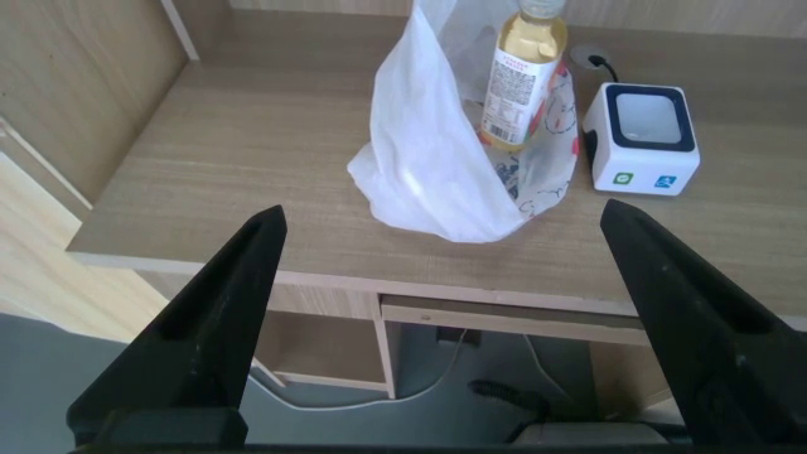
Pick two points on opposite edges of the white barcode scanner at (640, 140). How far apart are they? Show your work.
Physical size: about 12.2 cm
Edges: (637, 192), (645, 86)
Size in pixels = sqrt((645 - 637)^2 + (192 - 86)^2) = 106 px
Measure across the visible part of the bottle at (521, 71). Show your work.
Physical size: about 6.0 cm
Edges: (494, 61), (549, 81)
Size in pixels = sqrt((549 - 494)^2 + (81 - 61)^2) = 59 px
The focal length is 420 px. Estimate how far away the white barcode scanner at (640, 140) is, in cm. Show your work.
Distance = focal length * physical size / size in pixels = 420 * 12.2 / 106 = 48.3 cm
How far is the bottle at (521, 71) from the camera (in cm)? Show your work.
Distance = focal length * physical size / size in pixels = 420 * 6.0 / 59 = 42.7 cm
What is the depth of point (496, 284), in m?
0.405
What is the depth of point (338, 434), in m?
0.979
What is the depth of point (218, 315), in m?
0.089
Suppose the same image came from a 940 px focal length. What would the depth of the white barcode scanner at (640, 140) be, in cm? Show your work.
Distance = focal length * physical size / size in pixels = 940 * 12.2 / 106 = 108.2 cm
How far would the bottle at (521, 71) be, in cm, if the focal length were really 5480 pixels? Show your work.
Distance = focal length * physical size / size in pixels = 5480 * 6.0 / 59 = 557.3 cm
